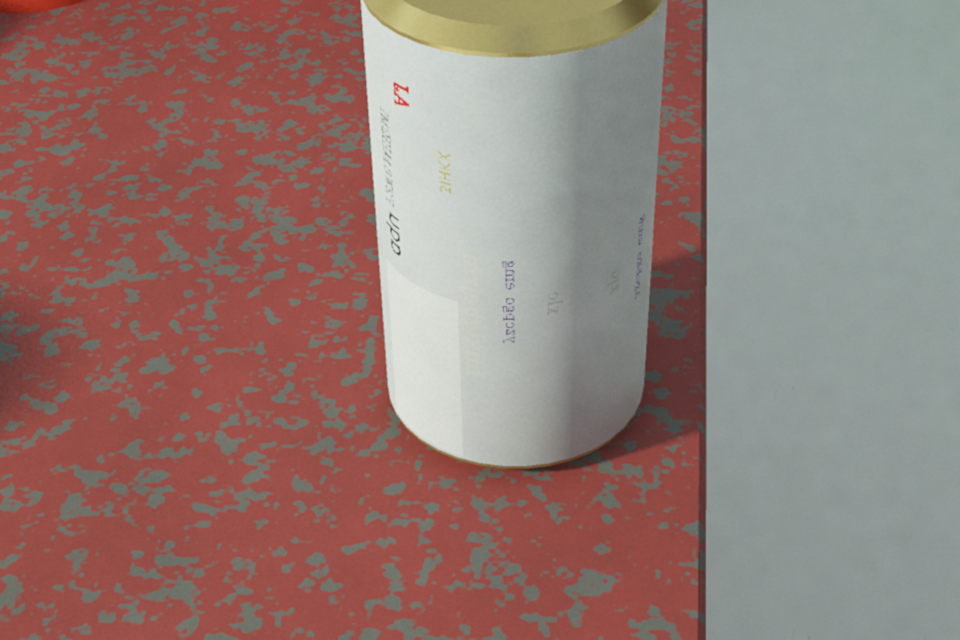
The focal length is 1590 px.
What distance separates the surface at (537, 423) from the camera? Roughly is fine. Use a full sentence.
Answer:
The surface at (537, 423) sits 0.38 metres from the camera.
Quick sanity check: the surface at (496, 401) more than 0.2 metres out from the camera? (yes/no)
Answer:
Yes
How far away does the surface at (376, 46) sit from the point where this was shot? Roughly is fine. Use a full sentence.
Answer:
The distance from the camera to the surface at (376, 46) comes out to 0.34 metres.
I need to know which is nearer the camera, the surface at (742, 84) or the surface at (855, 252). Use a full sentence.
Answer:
In the depth comparison of the surface at (742, 84) and the surface at (855, 252), the closer one is the surface at (855, 252).
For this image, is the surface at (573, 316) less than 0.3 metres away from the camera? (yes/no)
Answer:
No
